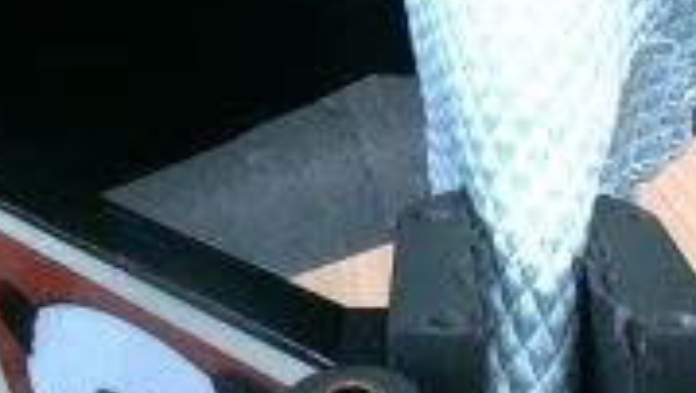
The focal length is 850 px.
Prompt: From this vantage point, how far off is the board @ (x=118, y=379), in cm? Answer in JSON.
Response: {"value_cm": 16.9}

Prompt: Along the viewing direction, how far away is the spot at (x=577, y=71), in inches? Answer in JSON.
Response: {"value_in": 3.6}

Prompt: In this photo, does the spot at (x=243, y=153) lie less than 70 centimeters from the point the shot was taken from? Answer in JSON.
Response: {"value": false}

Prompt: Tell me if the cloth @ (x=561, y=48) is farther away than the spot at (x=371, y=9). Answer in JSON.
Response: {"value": false}

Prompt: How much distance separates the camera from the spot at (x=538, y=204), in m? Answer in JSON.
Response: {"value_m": 0.091}

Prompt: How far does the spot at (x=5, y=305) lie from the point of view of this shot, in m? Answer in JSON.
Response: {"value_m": 0.189}

